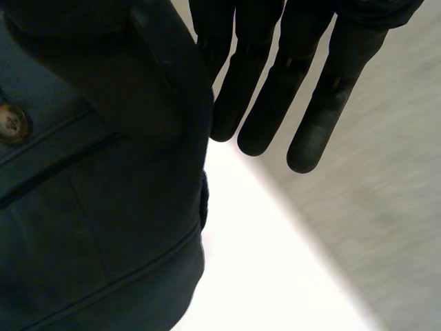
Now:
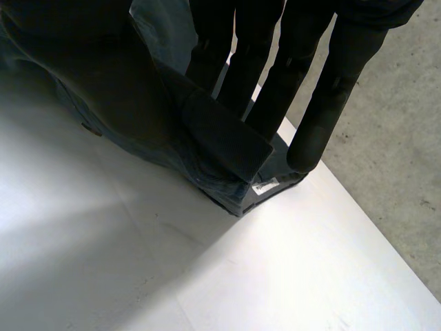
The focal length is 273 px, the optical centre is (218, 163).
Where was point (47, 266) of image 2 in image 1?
out of view
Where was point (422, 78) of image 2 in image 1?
[352, 129]
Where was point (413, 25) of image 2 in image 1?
hidden
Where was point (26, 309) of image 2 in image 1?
out of view
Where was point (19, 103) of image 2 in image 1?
out of view
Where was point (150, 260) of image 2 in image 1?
out of view
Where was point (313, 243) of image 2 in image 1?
[237, 306]
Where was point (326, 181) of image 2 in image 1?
[266, 224]
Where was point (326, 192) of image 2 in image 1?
[265, 238]
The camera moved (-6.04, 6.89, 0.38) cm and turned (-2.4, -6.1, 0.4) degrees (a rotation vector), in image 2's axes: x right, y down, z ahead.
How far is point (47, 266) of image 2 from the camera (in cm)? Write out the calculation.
In image 1: out of view, so can't triangulate
Depth by eye ≈ 15.2 cm
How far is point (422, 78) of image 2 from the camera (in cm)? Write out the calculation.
In image 1: (352, 129)
Lens distortion: small
Without the rotation = (352, 129) rotated by (2.4, 6.1, -0.4) degrees = (391, 114)
Disparity in y = 114 − 78 = 36 px
Pixels from centre = 114 − 163 = -49 px
Depth = (focal length × move down − pixels from centre × move ahead) ÷ disparity = (273 × 6.89 − (-49) × 0.38) ÷ 36 = (1880.97 − (-18.62)) ÷ 36 = 1899.59 ÷ 36 = 52.8 cm
